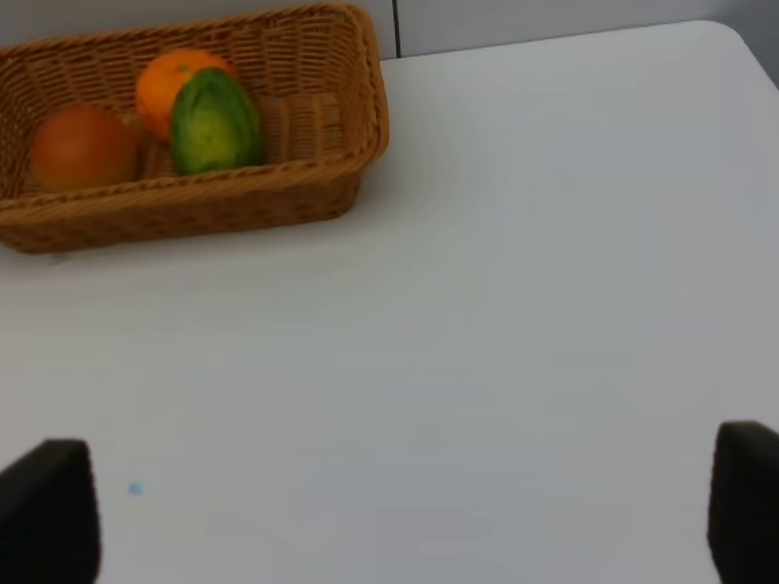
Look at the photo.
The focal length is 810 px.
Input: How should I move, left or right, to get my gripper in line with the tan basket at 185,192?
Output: left
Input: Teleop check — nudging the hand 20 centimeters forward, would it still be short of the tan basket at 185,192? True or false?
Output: true
